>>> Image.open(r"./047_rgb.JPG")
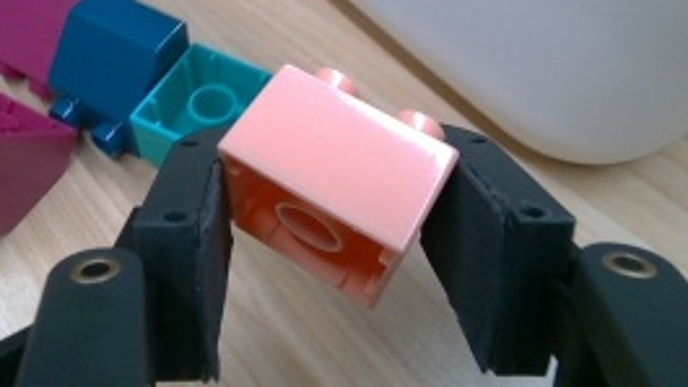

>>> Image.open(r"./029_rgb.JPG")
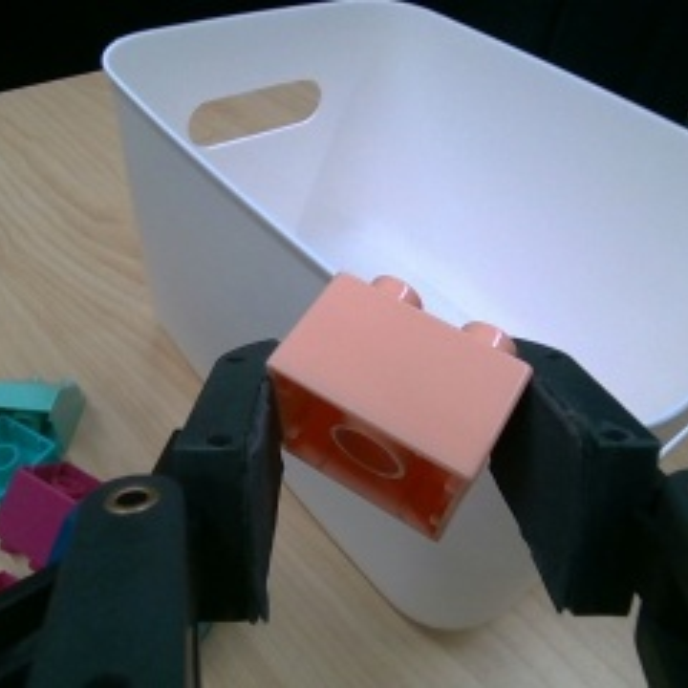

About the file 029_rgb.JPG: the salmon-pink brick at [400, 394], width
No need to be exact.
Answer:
~3 centimeters
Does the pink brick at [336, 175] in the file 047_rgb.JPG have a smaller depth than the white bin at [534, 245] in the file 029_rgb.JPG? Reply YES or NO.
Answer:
YES
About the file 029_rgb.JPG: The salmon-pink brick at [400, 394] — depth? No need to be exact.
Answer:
~8 centimeters
